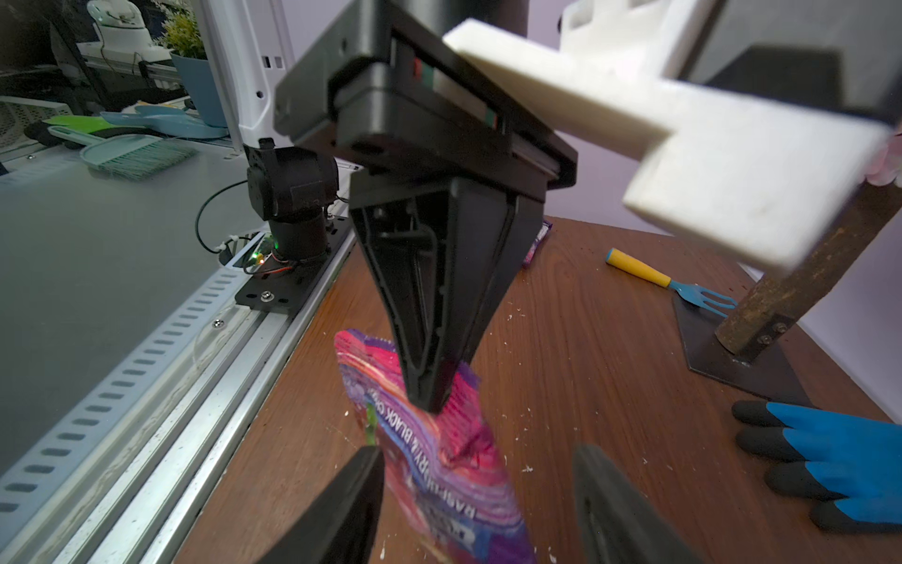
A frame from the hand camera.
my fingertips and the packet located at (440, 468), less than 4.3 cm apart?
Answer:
Yes.
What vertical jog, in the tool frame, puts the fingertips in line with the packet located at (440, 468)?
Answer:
Down: 2.1 cm.
